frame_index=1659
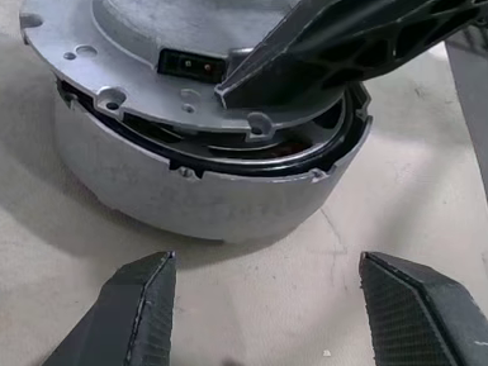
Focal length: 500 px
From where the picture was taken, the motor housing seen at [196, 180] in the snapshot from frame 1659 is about 11 cm away.
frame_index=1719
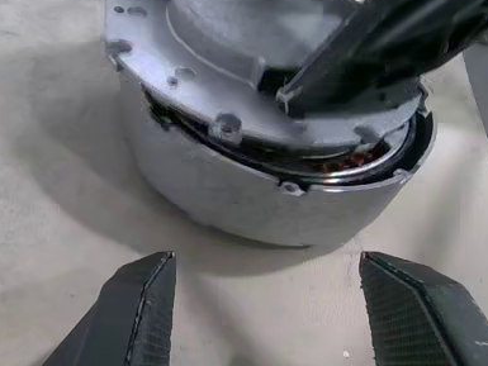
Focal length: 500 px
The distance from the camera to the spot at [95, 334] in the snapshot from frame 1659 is 7 cm.
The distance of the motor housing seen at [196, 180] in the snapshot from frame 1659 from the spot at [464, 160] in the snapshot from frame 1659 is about 13 cm.
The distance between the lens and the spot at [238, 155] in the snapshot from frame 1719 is 12 cm.
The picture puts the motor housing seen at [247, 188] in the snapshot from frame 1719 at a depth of 12 cm.
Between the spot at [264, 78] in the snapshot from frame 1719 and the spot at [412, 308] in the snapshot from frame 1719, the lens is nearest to the spot at [412, 308] in the snapshot from frame 1719.
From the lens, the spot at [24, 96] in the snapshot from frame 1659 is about 15 cm away.
